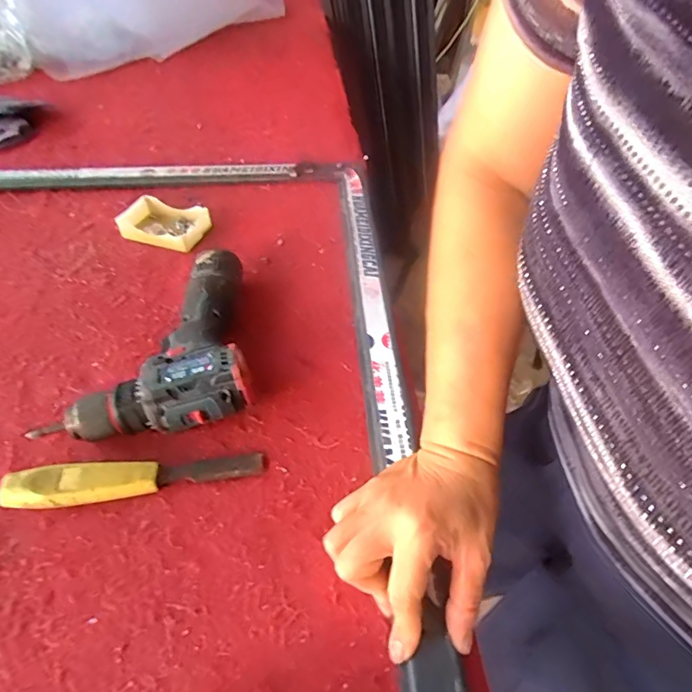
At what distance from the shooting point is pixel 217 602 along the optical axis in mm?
318

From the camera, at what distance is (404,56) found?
140.8 centimetres

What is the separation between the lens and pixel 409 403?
414 millimetres

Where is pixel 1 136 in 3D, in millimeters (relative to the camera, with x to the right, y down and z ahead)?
(-596, -363, 797)

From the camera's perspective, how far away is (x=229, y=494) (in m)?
0.368

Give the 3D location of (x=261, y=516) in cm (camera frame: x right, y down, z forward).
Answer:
(-6.5, 13.2, 35.7)

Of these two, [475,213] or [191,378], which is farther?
[191,378]

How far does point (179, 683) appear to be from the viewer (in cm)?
28.8

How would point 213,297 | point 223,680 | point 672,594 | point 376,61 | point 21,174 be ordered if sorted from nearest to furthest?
point 672,594, point 223,680, point 213,297, point 21,174, point 376,61

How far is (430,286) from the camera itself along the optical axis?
349 mm

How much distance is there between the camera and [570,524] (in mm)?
333

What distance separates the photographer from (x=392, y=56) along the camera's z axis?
1391 millimetres

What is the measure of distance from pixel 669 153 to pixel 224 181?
630 millimetres

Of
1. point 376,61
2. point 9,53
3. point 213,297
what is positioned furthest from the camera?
point 376,61

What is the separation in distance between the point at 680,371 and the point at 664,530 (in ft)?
0.169

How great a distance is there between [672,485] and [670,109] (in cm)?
11.7

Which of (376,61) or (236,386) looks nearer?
(236,386)

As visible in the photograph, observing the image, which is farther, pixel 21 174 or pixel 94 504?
pixel 21 174

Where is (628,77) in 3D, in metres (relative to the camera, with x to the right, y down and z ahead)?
(0.096, -0.092, 0.157)

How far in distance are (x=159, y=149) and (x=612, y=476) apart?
0.822 metres

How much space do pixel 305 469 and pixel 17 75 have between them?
1183mm

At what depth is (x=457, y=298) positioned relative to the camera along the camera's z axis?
13.01 inches

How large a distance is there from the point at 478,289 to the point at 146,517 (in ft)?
0.993
